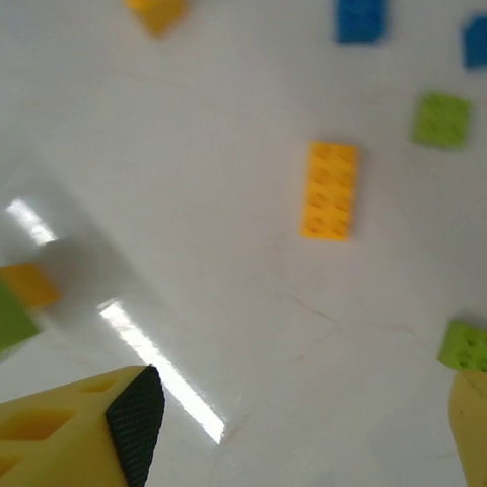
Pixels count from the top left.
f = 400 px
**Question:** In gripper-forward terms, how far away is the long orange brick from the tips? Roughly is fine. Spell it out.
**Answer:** eighteen centimetres

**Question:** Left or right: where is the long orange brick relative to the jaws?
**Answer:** right

